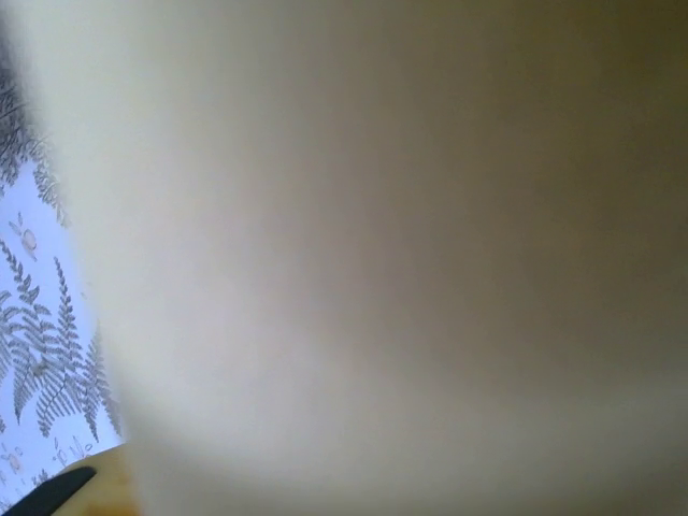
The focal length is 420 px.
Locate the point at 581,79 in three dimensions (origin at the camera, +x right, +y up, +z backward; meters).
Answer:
(0.038, 0.029, -0.067)

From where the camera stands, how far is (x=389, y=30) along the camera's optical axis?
0.077 m

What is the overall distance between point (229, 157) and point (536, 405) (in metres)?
0.087

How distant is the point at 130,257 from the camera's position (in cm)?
13.0

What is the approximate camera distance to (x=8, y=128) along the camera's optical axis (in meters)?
0.146

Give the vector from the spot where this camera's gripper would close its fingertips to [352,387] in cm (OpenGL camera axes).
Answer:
(0.0, 0.5, -0.6)

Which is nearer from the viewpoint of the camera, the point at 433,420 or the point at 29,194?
the point at 433,420

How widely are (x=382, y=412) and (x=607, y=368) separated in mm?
47

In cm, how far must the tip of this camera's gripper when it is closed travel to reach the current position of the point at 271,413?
3.5

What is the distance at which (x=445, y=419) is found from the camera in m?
0.082

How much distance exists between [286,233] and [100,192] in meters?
0.070

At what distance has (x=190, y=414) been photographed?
137 mm

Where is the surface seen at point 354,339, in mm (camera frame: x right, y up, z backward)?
(2, -19, -96)

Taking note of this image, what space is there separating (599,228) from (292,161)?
62mm

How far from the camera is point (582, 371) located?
75 millimetres

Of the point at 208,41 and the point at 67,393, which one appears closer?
the point at 208,41

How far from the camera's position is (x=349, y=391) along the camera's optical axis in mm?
99

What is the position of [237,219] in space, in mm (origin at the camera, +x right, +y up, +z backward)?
(-28, 10, -106)

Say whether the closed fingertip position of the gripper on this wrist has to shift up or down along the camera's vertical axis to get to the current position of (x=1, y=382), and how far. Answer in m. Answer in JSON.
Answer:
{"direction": "down", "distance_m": 0.025}

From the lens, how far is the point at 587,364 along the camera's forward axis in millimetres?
75

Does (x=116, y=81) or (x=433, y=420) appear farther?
(x=116, y=81)

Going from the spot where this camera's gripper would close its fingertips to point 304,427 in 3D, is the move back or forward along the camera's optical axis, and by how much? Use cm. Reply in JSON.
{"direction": "forward", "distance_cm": 1.8}

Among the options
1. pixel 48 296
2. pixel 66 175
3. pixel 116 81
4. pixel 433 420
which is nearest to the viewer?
pixel 433 420

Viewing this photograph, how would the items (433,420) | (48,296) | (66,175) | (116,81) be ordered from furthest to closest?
(48,296), (66,175), (116,81), (433,420)

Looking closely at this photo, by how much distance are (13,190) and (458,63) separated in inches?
6.51

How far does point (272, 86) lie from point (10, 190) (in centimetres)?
12.8

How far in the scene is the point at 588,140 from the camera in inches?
2.67
